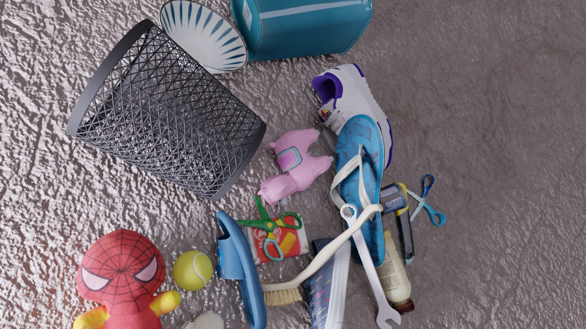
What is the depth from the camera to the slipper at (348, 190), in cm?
78.8
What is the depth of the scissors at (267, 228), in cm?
74.9
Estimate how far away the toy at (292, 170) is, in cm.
80.8
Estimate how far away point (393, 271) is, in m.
0.798
